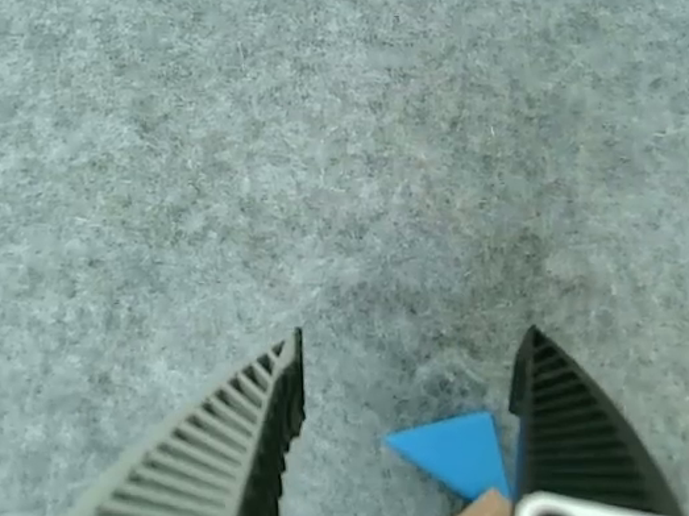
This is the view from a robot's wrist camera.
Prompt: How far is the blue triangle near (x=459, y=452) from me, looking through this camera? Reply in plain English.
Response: Somewhere near 17.5 cm.

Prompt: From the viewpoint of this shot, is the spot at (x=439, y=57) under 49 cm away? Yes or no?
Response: Yes

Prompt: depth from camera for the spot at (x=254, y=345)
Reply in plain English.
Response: I'd say 18.6 cm.

